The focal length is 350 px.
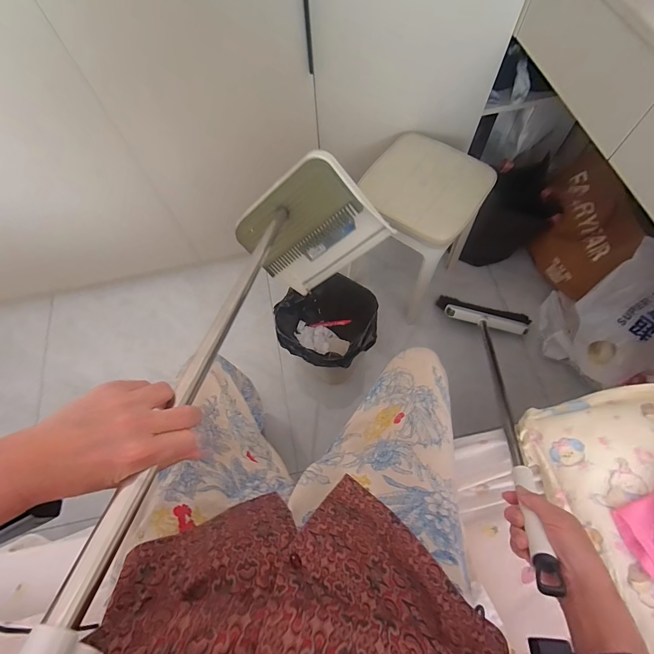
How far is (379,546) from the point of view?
14.46 inches

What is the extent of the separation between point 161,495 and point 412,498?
0.33 metres

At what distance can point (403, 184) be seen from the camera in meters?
0.87

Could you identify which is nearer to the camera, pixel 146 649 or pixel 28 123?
pixel 146 649

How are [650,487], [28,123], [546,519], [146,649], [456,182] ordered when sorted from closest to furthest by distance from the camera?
[146,649], [546,519], [650,487], [456,182], [28,123]

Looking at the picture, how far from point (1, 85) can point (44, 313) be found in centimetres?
72.2

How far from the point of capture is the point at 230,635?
223mm

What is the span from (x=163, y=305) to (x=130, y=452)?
3.758 ft

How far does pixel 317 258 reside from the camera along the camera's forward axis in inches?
33.21

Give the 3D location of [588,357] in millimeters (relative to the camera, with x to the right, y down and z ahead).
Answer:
(754, 89, 1008)

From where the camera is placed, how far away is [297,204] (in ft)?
2.22

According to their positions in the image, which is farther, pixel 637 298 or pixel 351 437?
pixel 637 298

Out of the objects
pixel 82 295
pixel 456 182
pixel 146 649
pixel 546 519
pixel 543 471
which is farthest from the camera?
pixel 82 295

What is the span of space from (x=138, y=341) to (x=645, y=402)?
54.59 inches

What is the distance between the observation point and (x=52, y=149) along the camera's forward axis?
1.20 meters

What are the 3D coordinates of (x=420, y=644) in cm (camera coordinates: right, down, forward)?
(6.4, 21.7, 24.0)

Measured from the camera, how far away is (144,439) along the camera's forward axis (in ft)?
0.90

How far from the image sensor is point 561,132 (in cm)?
116.1

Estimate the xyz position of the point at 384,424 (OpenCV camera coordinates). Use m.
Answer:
(0.087, 0.147, 0.527)

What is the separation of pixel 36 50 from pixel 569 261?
5.569 ft

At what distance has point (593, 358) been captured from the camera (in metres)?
1.00

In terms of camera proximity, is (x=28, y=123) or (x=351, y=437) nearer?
(x=351, y=437)

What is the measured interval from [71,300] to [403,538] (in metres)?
1.46
